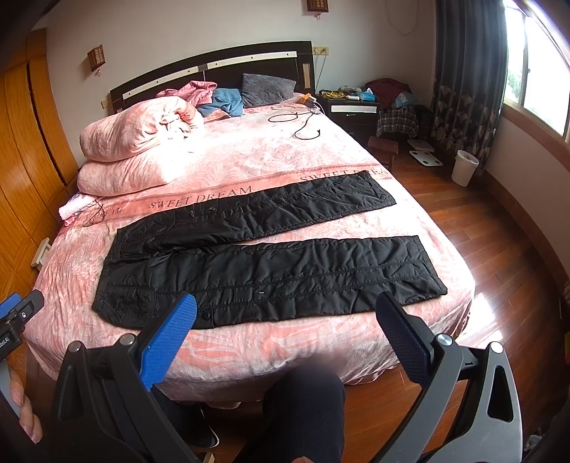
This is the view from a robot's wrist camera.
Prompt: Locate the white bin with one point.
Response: column 463, row 167

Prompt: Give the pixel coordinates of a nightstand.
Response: column 352, row 107

